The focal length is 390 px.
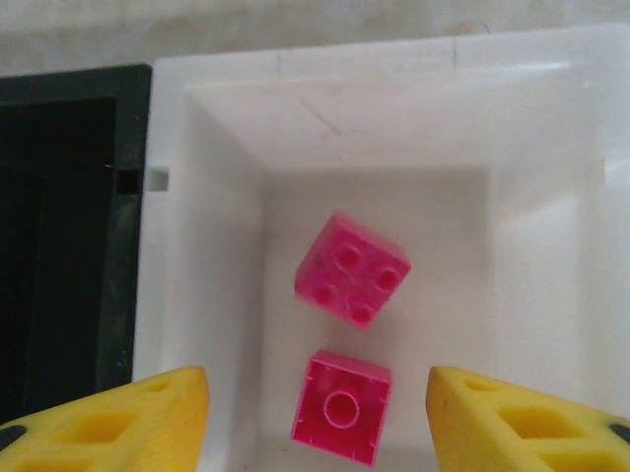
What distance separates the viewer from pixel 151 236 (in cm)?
10.3

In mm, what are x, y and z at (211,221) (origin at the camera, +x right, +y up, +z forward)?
(-33, 6, 122)

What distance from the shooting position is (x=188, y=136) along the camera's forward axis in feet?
0.354

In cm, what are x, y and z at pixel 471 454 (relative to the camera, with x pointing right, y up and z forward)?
(2.8, -3.9, 7.0)

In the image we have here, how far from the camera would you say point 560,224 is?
0.332ft

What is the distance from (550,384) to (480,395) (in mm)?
49

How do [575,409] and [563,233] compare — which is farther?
[563,233]

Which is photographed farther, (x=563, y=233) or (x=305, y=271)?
(x=305, y=271)

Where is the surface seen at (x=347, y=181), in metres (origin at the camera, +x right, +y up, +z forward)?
(0.015, 0.026, 0.172)

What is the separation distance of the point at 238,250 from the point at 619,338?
4.52 inches

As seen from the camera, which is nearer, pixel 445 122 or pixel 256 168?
pixel 445 122

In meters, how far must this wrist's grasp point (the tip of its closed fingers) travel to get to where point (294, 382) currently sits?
0.080

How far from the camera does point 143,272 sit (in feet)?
0.335

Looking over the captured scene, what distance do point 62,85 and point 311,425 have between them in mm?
139

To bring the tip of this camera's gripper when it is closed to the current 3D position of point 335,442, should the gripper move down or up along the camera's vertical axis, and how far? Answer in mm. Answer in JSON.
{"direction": "down", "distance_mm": 39}

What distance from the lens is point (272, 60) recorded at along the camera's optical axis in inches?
4.01

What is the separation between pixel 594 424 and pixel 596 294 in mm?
33

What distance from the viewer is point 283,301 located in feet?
0.566

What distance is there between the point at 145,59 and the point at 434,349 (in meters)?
0.201

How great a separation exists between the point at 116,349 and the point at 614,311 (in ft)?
0.394

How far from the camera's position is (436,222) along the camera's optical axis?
165 millimetres

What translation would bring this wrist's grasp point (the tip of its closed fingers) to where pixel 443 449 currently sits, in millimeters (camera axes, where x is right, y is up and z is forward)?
(27, -11, -10)

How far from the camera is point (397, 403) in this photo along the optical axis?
0.525ft

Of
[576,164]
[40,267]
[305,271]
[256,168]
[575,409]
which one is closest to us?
[575,409]

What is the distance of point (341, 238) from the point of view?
5.42 inches

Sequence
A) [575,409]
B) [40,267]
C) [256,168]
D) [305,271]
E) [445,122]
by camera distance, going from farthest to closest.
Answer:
[40,267]
[256,168]
[305,271]
[445,122]
[575,409]

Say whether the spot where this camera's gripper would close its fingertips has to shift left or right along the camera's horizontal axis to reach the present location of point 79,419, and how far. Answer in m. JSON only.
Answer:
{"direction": "left", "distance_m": 0.042}
